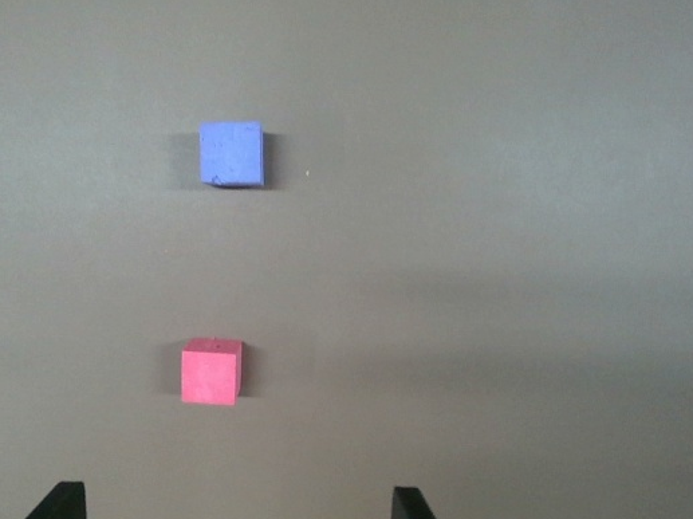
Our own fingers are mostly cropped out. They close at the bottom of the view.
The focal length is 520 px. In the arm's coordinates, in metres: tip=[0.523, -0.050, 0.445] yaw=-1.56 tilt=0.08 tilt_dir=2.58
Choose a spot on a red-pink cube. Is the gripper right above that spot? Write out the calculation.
Red-pink cube: pixel (211, 370)
Where the gripper would land: (280, 313)
Gap right in the picture ≈ -0.075 m
Gap up in the picture ≈ -0.055 m
Picture right, in the arm's axes = (cos(yaw), sin(yaw)) = (cos(-1.56), sin(-1.56)) = (0.011, -1.000)
Picture up, in the arm's axes = (-sin(yaw), cos(yaw)) = (1.000, 0.011)
Move = gap right × picture right + gap up × picture up = -0.075 × (0.011, -1.000) + (-0.055) × (1.000, 0.011) = (-0.056, 0.074) m
Goal = tip + move = (0.523, -0.050) + (-0.056, 0.074) = (0.467, 0.024) m
Length of the move = √((-0.056)² + 0.074²) = 0.093 m
Lined up (within 0.02 m)? 0.093 ≥ 0.02, so no
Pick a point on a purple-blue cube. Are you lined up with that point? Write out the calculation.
Purple-blue cube: pixel (229, 153)
Where the gripper would land: (280, 313)
Gap right in the picture ≈ -0.047 m
Gap up in the picture ≈ 0.173 m
Picture right, in the arm's axes = (cos(yaw), sin(yaw)) = (cos(-1.56), sin(-1.56)) = (0.011, -1.000)
Picture up, in the arm's axes = (-sin(yaw), cos(yaw)) = (1.000, 0.011)
Move = gap right × picture right + gap up × picture up = -0.047 × (0.011, -1.000) + 0.173 × (1.000, 0.011) = (0.172, 0.049) m
Goal = tip + move = (0.523, -0.050) + (0.172, 0.049) = (0.695, -0.001) m
Length of the move = √(0.172² + 0.049²) = 0.179 m
Lined up (within 0.02 m)? 0.179 ≥ 0.02, so no
